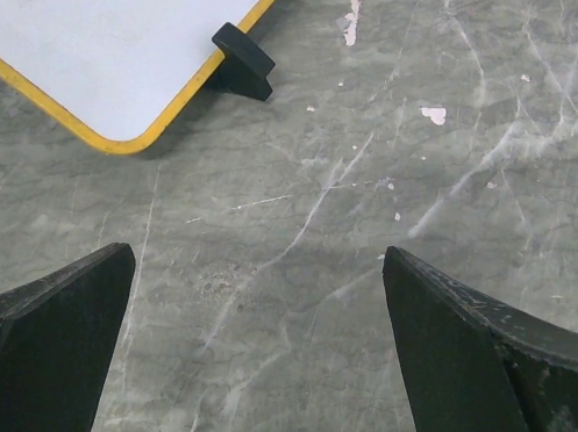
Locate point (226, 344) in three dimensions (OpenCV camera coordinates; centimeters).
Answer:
(-2.6, 5.3, 18.9)

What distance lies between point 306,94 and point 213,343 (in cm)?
13.6

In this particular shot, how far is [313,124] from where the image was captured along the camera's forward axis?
234 mm

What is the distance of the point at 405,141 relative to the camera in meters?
0.226

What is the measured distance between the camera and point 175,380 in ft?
0.603

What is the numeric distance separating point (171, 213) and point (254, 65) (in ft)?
0.266

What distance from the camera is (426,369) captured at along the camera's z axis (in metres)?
0.108

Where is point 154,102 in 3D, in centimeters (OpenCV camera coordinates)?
(-6.3, -5.3, 20.8)

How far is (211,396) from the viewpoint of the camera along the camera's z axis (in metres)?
0.180

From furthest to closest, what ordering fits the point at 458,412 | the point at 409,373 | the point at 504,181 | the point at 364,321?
1. the point at 504,181
2. the point at 364,321
3. the point at 409,373
4. the point at 458,412

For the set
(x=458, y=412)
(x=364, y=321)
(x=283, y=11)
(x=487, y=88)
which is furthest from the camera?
(x=283, y=11)

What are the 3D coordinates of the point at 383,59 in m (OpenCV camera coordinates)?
(0.052, -0.086, 0.251)

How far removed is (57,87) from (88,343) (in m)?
0.125

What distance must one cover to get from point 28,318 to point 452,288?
0.299ft

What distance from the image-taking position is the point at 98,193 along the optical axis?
226 millimetres

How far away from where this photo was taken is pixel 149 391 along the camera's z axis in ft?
0.599

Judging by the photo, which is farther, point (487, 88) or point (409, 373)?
point (487, 88)

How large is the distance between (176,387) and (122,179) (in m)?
0.106

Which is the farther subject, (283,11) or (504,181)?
(283,11)

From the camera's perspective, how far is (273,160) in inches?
8.92

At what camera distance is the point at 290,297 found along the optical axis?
0.196 metres

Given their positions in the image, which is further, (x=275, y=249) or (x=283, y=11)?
(x=283, y=11)

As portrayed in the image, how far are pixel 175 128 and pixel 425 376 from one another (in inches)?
7.16
